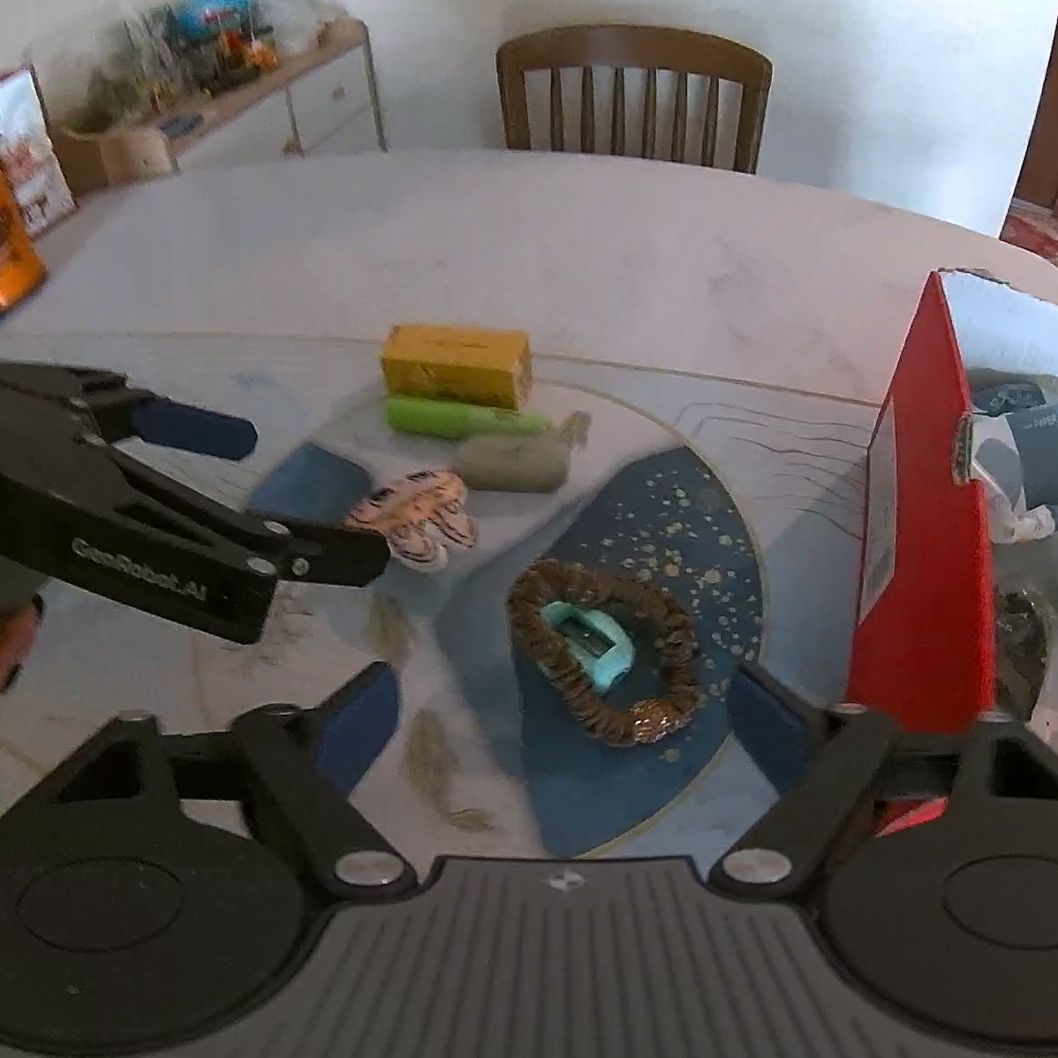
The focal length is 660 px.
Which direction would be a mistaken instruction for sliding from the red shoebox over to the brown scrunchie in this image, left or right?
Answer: right
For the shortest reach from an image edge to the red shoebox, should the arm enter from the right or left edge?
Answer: right
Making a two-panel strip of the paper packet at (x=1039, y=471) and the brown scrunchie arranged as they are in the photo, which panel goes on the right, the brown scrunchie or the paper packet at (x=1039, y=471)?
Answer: the paper packet
